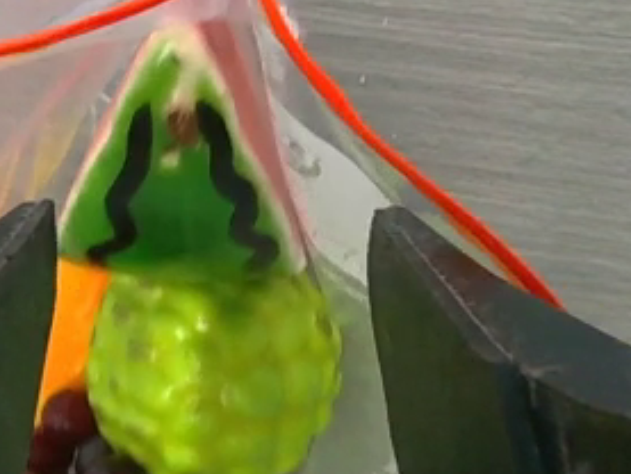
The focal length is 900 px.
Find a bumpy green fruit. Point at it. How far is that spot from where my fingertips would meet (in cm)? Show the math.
Where the fingertips would meet: pixel (209, 225), depth ≈ 14.9 cm
Bumpy green fruit: pixel (212, 374), depth ≈ 23.0 cm
Ahead = object depth − fingertip depth = 23.0 − 14.9 = 8.1 cm
Right of the fingertips ≈ 0.0 cm
Down from the fingertips ≈ 4.8 cm
Distance = √(ahead² + right² + down²) = √(8.1² + 0.0² + 4.8²) = 9.4 cm
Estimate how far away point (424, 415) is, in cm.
11.1
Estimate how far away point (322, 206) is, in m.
0.34
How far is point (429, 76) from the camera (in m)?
0.35
